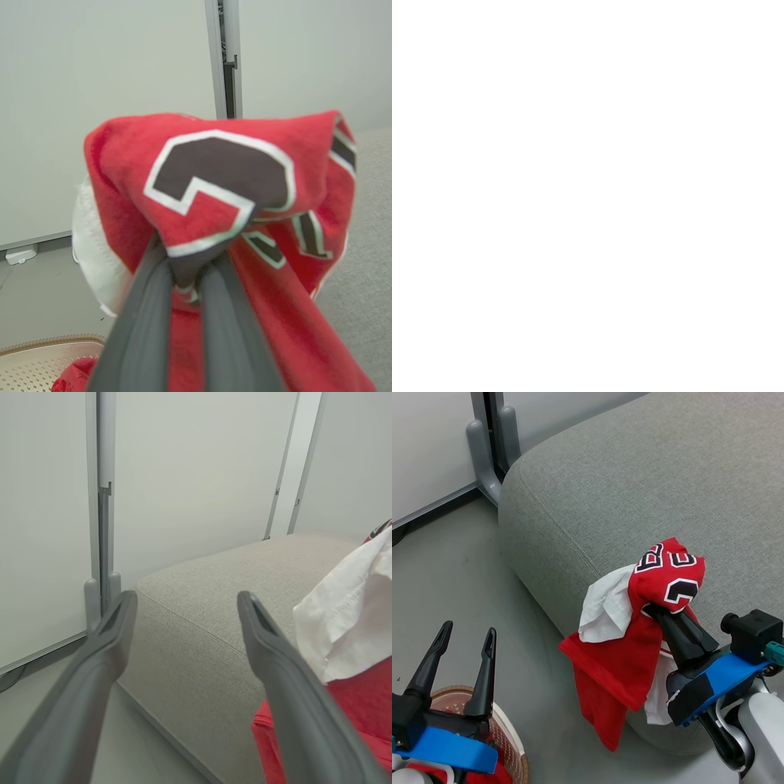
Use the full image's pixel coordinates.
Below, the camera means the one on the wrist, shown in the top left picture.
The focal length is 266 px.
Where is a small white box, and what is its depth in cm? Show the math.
Location: (22, 254)
Edges: (5, 258), (36, 251)
Apparent size = √((36 - 5)² + (258 - 251)²) = 32 px
Actual size ≈ 10.0 cm
Distance = focal length · actual size / apparent size = 266 · 10.0 / 32 = 83.1 cm
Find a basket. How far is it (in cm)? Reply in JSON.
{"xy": [27, 364], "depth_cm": 46.8}
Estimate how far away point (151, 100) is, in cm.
67.8
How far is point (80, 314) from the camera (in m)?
0.67
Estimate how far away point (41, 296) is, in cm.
74.0
